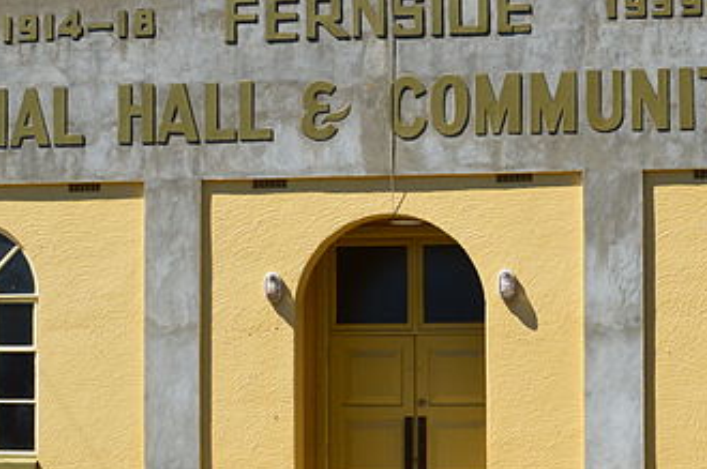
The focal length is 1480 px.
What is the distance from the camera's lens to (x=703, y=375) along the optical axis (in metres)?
10.0

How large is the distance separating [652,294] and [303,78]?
9.71 feet

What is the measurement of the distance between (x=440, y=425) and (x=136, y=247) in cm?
271

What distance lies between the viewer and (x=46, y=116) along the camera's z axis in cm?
1127

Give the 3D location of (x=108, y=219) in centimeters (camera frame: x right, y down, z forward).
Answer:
(-179, -11, 1113)

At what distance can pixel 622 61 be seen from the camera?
10.3 m

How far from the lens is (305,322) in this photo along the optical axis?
11.3m

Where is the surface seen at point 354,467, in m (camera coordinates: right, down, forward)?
(0.01, 1.84, 11.72)

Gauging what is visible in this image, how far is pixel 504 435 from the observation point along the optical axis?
10.3 meters

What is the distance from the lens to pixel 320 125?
1073cm

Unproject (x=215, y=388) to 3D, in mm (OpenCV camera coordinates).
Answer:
(-986, 1110, 10828)

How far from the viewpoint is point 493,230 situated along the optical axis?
411 inches

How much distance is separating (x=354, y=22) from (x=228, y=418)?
2995 mm

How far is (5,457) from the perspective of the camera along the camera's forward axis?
11.2m

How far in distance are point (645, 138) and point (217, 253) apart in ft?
10.5

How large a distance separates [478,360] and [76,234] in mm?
3194

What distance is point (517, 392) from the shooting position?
10.3 m

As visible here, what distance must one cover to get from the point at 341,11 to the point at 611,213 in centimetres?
245
